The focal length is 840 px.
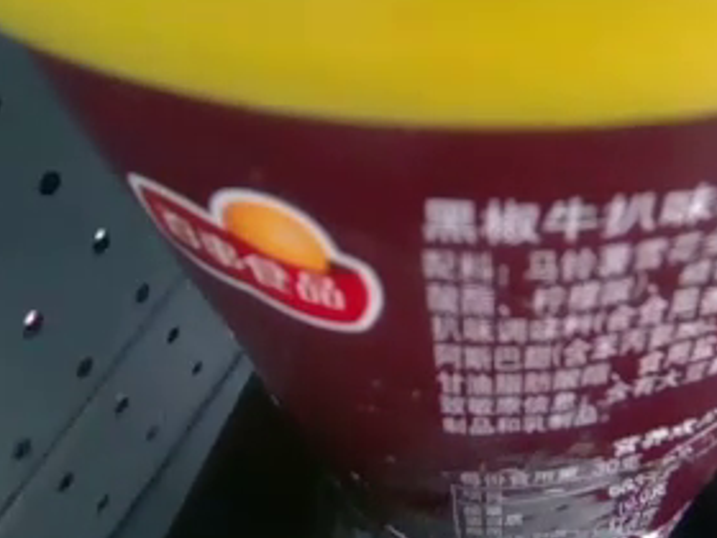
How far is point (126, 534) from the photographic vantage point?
26.6cm

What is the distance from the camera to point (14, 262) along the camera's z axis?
0.665ft

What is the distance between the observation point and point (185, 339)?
268mm

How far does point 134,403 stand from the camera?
0.843 ft

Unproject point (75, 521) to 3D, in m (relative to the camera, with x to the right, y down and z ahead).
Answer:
(-0.084, 0.076, 0.254)

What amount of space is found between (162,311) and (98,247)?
0.128 feet

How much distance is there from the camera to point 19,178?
0.638ft

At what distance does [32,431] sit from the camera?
0.749 feet

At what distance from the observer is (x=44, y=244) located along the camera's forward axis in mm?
209

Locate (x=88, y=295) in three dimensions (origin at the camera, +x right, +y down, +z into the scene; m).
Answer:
(-0.071, 0.007, 0.227)

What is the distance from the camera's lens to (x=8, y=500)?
0.760 ft

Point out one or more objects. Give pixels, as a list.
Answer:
- can (564,277)
